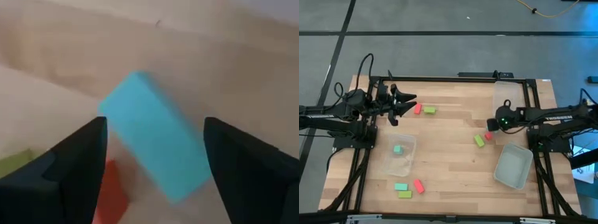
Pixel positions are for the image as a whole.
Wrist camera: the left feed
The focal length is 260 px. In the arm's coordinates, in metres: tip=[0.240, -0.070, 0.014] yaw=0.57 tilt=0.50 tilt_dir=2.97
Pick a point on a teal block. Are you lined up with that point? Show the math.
Teal block: pixel (155, 146)
Spot straight below the gripper: (167, 119)
Gap right in the image ≈ -0.005 m
Gap up in the image ≈ -0.013 m
Image right, in the arm's axes = (cos(yaw), sin(yaw)) = (cos(0.57), sin(0.57)) = (0.842, 0.540)
Image up, in the arm's axes = (-sin(yaw), cos(yaw)) = (-0.540, 0.842)
Move = gap right × image right + gap up × image up = -0.005 × (0.842, 0.540) + (-0.013) × (-0.540, 0.842) = (0.003, -0.014) m
Target = tip + move = (0.240, -0.070) + (0.003, -0.014) = (0.243, -0.084) m
Distance to move = √(0.003² + (-0.014)²) = 0.014 m
Lined up (within 0.02 m)? 0.014 < 0.02, so yes
